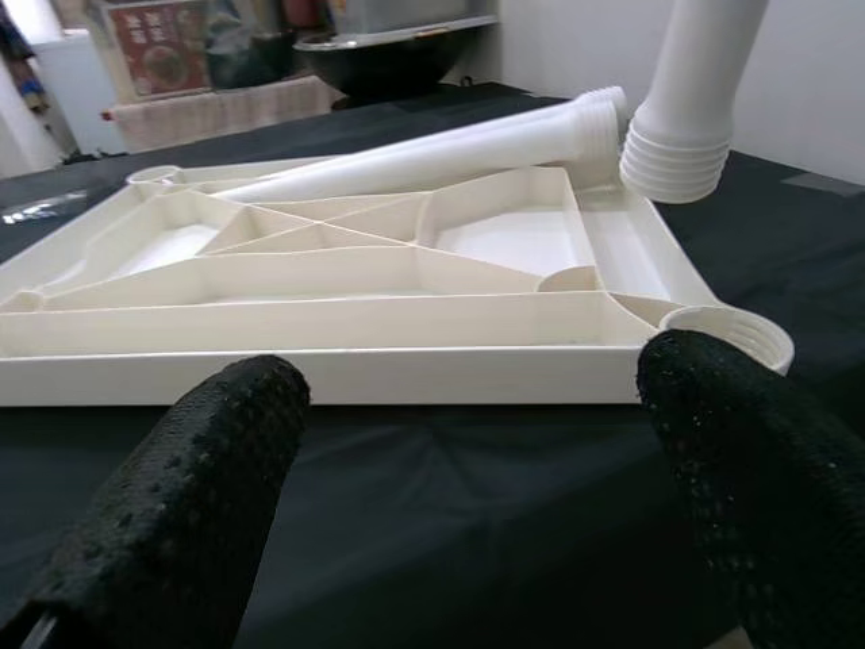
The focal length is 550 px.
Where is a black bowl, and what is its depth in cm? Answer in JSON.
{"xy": [338, 68], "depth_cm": 92.2}
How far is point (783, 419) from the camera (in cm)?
6.9
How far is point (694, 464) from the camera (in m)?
0.08
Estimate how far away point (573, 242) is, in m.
0.34
